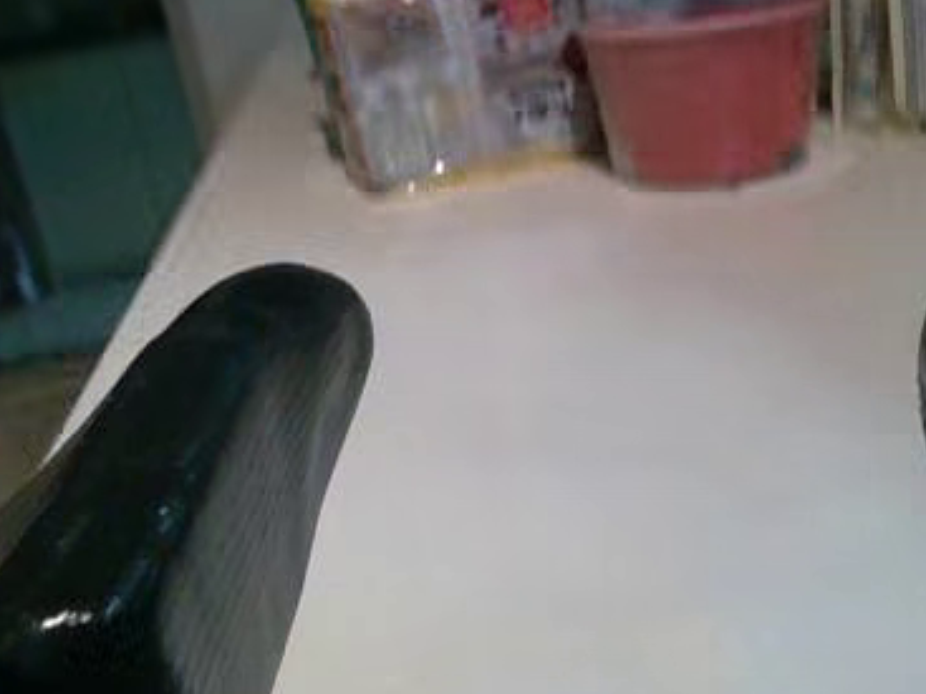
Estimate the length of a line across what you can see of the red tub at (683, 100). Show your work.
Real span: about 10.5 cm
Opposite edges: (600, 111), (813, 84)
Span in the image = sqrt((813 - 600)^2 + (111 - 84)^2) = 215 px
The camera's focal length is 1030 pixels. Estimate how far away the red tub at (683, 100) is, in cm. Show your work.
Distance from the camera = focal length * real span / span in the image = 1030 * 10.5 / 215 = 50.3 cm
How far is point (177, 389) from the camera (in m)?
0.073
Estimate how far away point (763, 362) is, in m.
0.327
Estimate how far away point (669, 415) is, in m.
0.304
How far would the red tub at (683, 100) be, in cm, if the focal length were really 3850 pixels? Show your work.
Distance from the camera = focal length * real span / span in the image = 3850 * 10.5 / 215 = 188.0 cm
